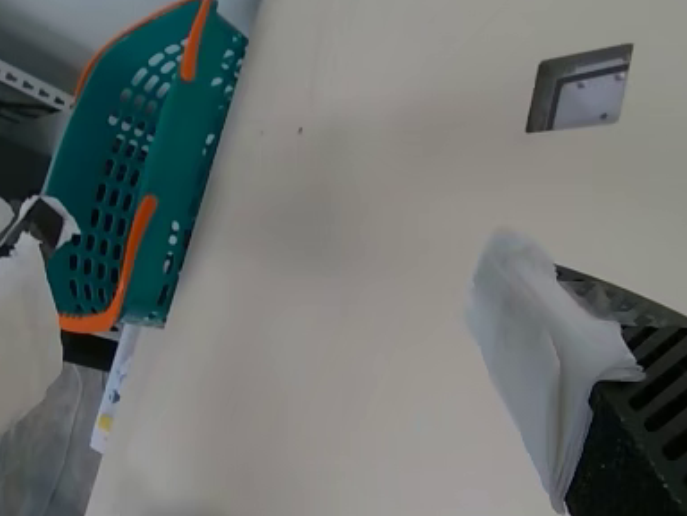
Q: From where this photo was taken, how far away is the spot at pixel [240, 165]? A rough figure will do. Tell me briefly.
A: Approximately 682 mm.
Q: From where this photo was taken, how far away is the spot at pixel [186, 226]? A rough figure will do. Tell me briefly.
A: Approximately 702 mm.
Q: From where this photo was taken, how far away is the spot at pixel [650, 389]? A rough figure will do. Tell me briefly.
A: Approximately 85 mm.
Q: From where this photo was taken, how far away is the spot at pixel [451, 432]? A rough figure will do. Tell me briefly.
A: Approximately 428 mm.
Q: From where this photo was taken, how far away is the spot at pixel [228, 214]? A rough figure will do. Tell me briefly.
A: Approximately 673 mm.
